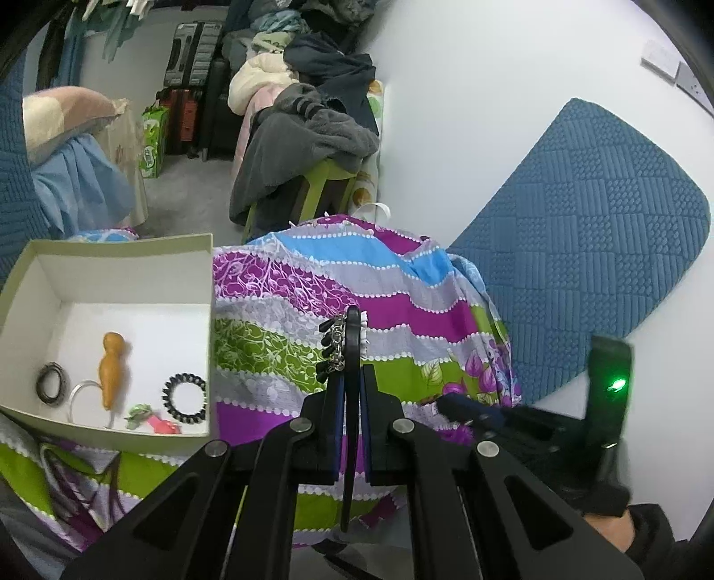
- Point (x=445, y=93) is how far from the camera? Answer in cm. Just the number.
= 58.4
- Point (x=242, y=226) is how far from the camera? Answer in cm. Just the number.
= 105.4
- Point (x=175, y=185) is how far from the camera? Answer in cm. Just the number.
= 107.9
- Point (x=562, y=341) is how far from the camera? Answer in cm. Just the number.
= 32.1
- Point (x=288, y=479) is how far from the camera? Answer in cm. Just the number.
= 5.9
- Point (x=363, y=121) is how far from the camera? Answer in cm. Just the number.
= 82.0
